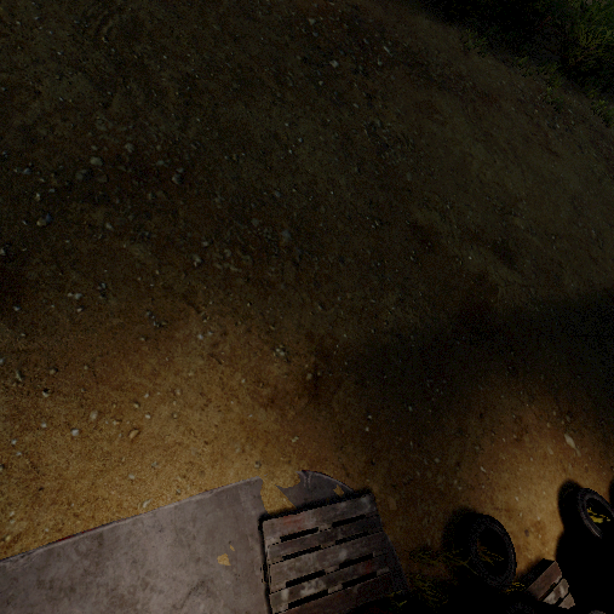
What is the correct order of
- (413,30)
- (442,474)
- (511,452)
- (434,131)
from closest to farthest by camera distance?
(442,474), (511,452), (434,131), (413,30)

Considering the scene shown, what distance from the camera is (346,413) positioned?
4250 millimetres

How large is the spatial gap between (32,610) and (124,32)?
19.4ft

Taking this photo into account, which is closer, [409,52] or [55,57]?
[55,57]

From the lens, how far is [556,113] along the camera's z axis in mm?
11428

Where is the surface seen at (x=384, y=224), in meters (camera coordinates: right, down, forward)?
(1.09, -1.19, 5.64)

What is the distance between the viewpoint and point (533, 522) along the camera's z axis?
16.4ft

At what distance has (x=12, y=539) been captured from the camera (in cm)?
257

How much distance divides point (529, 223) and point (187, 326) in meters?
7.00

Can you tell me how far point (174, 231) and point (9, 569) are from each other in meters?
3.01

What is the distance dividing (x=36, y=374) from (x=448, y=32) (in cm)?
1188

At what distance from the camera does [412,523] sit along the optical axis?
13.7ft

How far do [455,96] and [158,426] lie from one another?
887 centimetres

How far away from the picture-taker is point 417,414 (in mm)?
4685

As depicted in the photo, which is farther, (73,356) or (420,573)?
(420,573)

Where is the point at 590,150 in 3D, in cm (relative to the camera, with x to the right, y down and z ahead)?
(780, -436, 1133)

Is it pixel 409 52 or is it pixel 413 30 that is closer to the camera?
pixel 409 52

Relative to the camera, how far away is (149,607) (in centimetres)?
283

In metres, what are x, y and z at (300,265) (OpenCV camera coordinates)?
(-0.09, -0.49, 4.61)

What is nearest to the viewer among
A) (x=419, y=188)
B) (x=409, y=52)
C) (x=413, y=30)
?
(x=419, y=188)

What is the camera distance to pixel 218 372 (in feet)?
12.1

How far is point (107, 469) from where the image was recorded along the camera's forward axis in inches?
118

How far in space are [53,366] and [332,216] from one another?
364 centimetres
